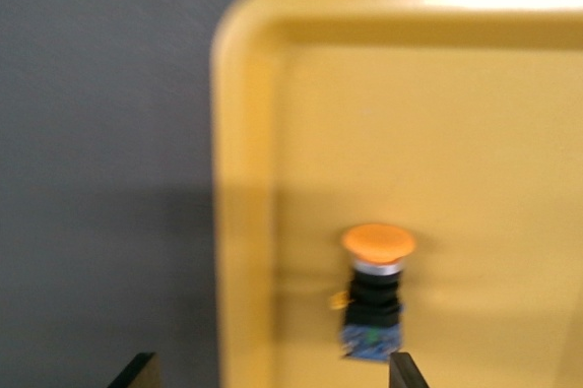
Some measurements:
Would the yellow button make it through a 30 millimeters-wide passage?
No
